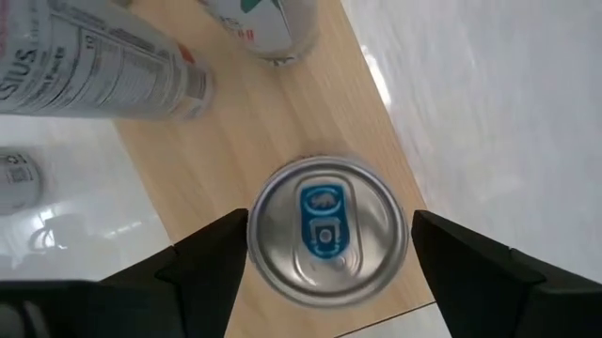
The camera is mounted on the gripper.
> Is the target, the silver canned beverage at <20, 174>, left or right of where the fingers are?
left
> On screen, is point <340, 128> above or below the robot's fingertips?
above
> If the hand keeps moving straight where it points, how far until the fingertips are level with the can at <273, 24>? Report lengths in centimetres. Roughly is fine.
5 cm
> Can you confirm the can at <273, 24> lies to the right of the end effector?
no
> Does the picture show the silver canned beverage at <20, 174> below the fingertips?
no
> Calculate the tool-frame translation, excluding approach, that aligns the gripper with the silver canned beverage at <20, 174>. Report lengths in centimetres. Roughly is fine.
left by 27 cm and down by 4 cm
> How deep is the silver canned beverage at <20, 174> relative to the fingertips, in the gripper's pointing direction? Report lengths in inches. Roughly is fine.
6 in
